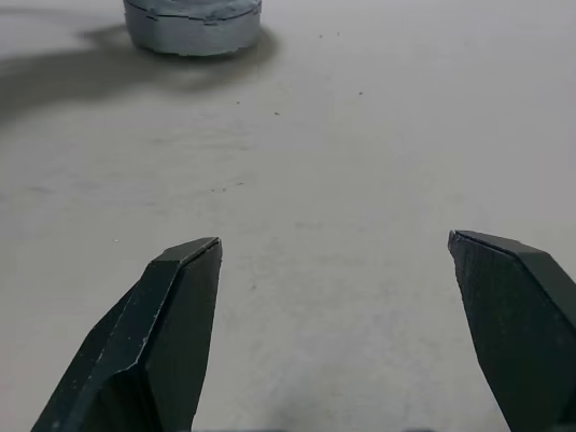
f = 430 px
Pixel 212,51 sits deeper in the scene than pixel 334,326, by 11 centimeters.
Pixel 256,31 sits deeper in the scene than pixel 145,175, by 9 centimeters.
Pixel 164,100 sits deeper in the scene than pixel 336,280, by 7 centimeters.
The round motor housing at 192,32 sits deeper in the scene than pixel 395,381, by 11 centimeters.
The direct distance between the round motor housing at 192,32 and pixel 164,100 works out to 5 centimeters.
